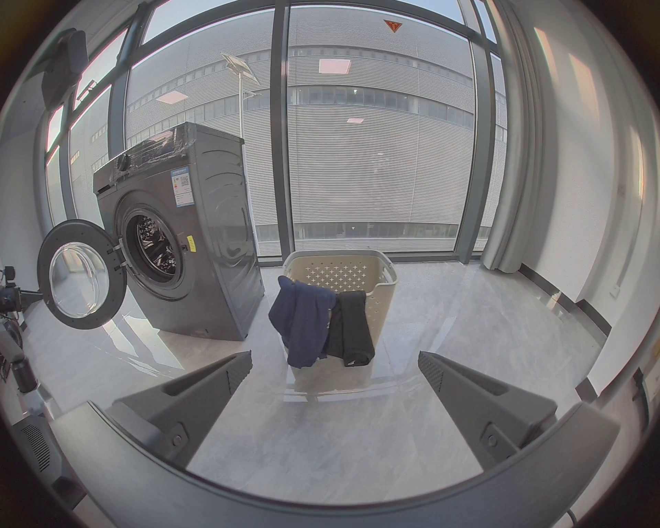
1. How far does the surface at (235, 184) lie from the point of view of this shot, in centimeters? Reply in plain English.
Its depth is about 64.9 centimetres.
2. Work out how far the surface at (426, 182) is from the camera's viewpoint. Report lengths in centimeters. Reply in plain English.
It's about 119.2 centimetres away.
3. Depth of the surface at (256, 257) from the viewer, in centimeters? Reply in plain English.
The camera is 90.9 centimetres from the surface at (256, 257).
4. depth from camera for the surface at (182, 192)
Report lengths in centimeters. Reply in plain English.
Its depth is about 40.2 centimetres.
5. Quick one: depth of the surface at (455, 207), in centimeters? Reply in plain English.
The depth is 129.1 centimetres.
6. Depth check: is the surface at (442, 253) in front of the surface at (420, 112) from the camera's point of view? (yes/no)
no
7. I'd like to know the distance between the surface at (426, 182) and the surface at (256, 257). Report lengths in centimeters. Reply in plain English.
The distance is about 129.8 centimetres.
